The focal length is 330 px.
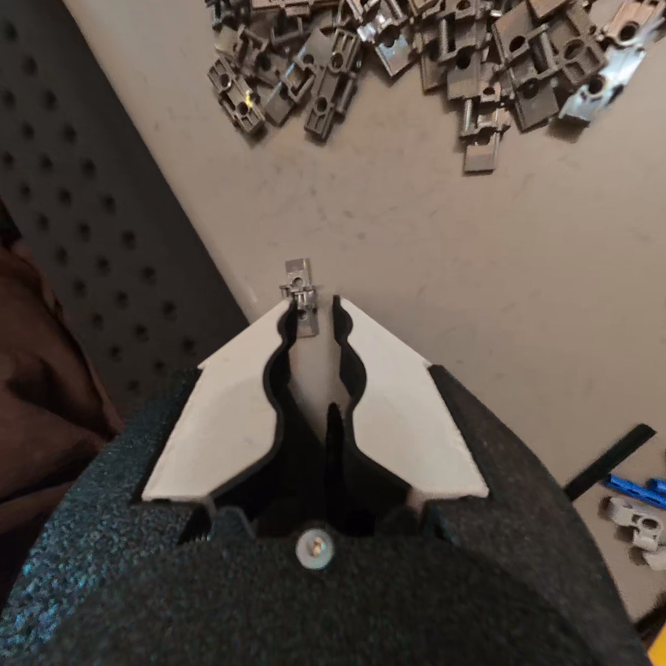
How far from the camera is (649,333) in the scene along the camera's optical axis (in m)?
0.129

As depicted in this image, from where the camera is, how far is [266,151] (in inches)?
6.40

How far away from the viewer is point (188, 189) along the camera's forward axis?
0.585 ft

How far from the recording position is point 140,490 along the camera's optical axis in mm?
62

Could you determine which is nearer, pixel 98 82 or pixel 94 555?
pixel 94 555

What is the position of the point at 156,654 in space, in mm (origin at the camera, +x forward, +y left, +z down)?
(40, 22, 40)

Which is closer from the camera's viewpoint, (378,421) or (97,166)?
(378,421)

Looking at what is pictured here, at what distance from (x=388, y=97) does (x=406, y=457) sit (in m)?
0.146

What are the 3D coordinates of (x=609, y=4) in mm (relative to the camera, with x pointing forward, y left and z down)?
(119, -94, -112)

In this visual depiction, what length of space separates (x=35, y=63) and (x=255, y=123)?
13.0 cm

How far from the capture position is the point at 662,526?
0.429 feet

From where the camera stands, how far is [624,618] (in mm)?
49

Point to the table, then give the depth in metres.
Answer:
(525, 281), 0.139 metres

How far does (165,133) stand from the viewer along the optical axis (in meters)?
0.177

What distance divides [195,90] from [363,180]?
0.334ft

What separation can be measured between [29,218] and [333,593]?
249 millimetres

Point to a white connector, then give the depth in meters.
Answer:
[637,523], 0.133 meters

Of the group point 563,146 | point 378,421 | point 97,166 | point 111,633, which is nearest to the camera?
point 111,633

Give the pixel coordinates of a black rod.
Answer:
[611,460]

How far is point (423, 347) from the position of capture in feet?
0.507
